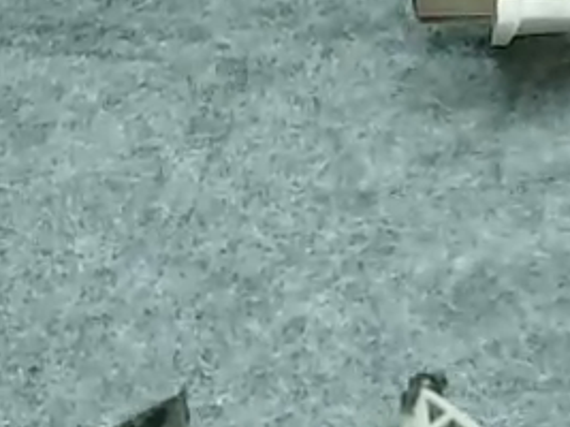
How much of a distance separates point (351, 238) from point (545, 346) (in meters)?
0.043

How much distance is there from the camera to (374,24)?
0.210 m

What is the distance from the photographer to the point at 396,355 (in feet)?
0.612

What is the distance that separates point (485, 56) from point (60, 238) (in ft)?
0.320

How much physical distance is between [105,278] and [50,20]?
0.218 ft

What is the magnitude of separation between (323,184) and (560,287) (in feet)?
0.165

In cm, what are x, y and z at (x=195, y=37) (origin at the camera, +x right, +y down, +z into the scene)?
(-2.0, -3.9, 21.8)

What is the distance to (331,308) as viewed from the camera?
0.629 ft

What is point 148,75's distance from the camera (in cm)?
21.8

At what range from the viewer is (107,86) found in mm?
219

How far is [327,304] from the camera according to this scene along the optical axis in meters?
0.192

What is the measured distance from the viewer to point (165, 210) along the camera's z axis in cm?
20.6

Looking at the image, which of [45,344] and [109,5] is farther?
[109,5]

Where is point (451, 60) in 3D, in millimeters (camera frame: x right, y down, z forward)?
(34, -31, 204)

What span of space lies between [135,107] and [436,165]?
0.223 ft

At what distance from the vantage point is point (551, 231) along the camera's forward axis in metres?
0.188

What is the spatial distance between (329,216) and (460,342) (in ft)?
0.119

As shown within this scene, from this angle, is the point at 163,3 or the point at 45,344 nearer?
the point at 45,344

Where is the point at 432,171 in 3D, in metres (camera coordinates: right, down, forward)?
(0.029, -0.008, 0.197)

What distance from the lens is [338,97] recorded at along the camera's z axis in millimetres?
206
